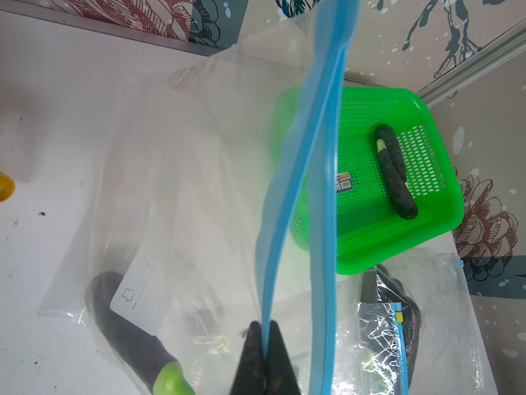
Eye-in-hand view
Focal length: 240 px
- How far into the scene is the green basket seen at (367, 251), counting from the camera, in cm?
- 36.1 centimetres
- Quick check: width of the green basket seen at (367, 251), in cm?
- 20.3 centimetres
